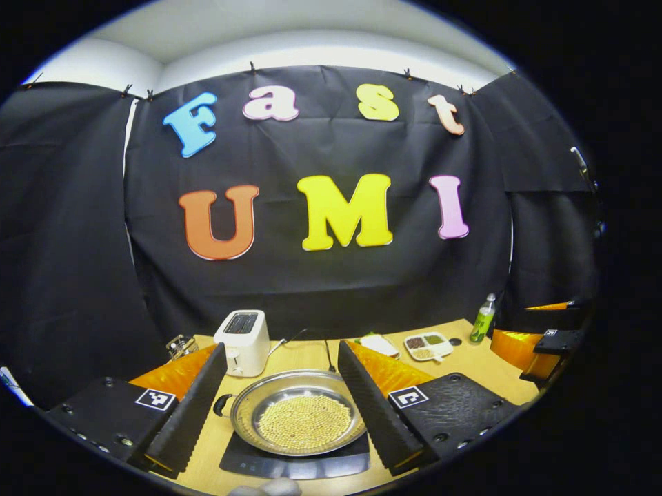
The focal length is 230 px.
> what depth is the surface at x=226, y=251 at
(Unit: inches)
The surface at x=226, y=251 sits about 27.4 inches away.
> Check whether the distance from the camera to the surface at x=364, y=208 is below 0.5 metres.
Nope
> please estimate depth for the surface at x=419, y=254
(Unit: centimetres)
Looks like 79.0 centimetres.
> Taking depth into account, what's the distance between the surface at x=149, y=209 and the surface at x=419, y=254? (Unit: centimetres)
Roughly 105.9 centimetres.
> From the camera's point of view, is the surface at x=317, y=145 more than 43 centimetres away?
Yep
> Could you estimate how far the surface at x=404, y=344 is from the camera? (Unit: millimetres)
Estimated at 642 millimetres.
